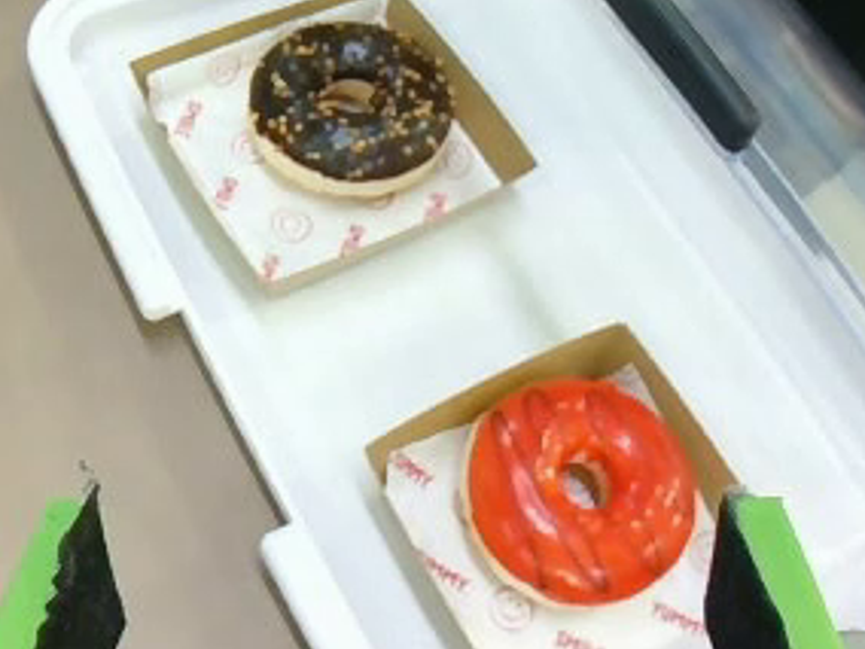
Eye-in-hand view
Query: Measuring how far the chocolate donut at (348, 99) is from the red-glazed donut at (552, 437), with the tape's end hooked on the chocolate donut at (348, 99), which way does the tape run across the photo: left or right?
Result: right
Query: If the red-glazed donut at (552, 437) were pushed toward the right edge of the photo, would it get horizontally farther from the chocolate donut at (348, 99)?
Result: yes
